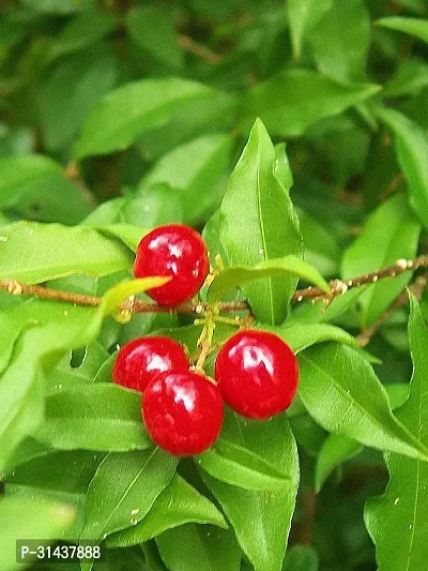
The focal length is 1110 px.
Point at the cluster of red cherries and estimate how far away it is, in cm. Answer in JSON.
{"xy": [170, 370], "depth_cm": 16.3}
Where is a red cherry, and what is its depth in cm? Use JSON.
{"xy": [257, 374], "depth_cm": 16.0}
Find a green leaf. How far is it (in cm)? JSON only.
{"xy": [260, 225], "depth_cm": 17.8}
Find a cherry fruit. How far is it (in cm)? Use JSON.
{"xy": [182, 411], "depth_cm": 15.8}
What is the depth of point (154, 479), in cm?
17.1
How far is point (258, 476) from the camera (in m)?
0.16
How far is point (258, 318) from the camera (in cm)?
17.9
